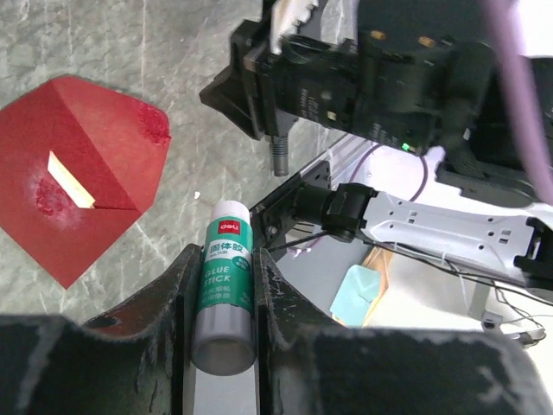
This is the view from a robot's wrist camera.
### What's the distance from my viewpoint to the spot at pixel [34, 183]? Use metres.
0.311 m

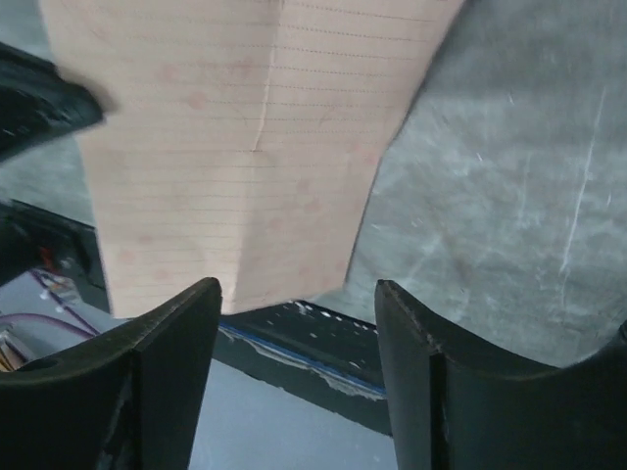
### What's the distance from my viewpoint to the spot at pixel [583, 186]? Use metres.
0.183 m

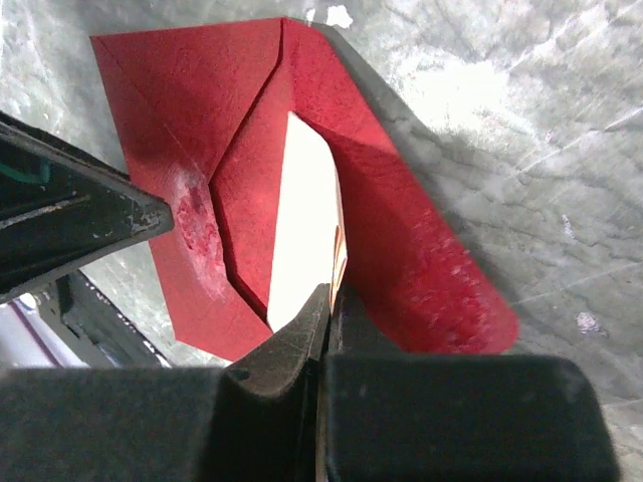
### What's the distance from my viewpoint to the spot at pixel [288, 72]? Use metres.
0.142 m

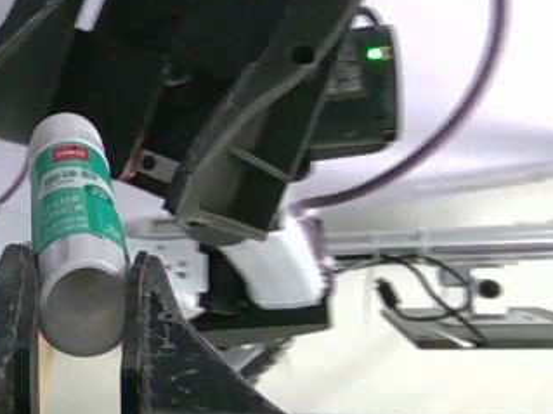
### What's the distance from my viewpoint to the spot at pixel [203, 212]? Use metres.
0.228 m

